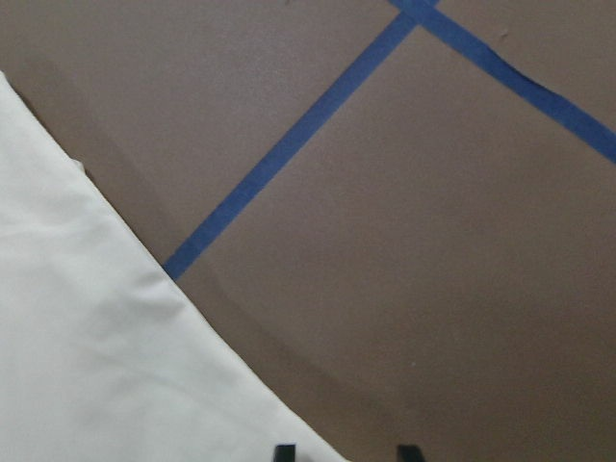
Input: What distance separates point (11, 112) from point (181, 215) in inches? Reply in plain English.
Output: Straight line: 3.9 inches.
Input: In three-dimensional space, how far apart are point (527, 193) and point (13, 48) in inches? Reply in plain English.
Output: roughly 10.7 inches
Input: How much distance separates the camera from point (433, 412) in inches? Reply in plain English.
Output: 6.6 inches from the camera.
